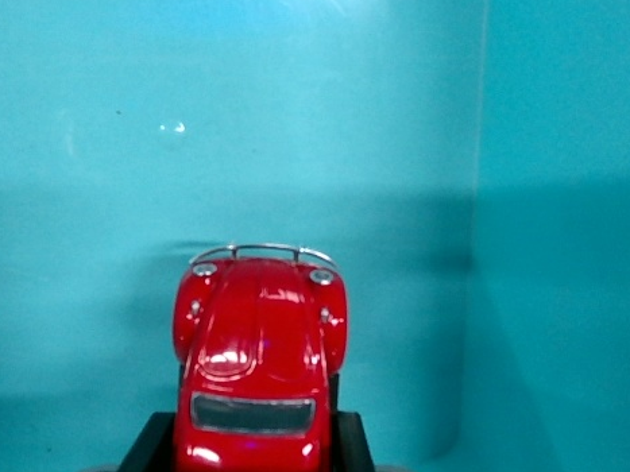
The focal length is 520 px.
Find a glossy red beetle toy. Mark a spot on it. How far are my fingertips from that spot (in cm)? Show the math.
Where the fingertips would meet: at (257, 441), depth: about 16.4 cm
Glossy red beetle toy: at (259, 327), depth: about 13.1 cm
Forward = object depth - fingertip depth = 13.1 - 16.4 = -3.3 cm
Right of the fingertips: about 0.3 cm
Down from the fingertips: about -4.1 cm
Total distance = sqrt(forward^2 + right^2 + down^2) = sqrt((-3.3)^2 + 0.3^2 + (-4.1)^2) = 5.3 cm
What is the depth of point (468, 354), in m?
0.217
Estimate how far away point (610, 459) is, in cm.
15.3
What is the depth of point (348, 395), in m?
0.217
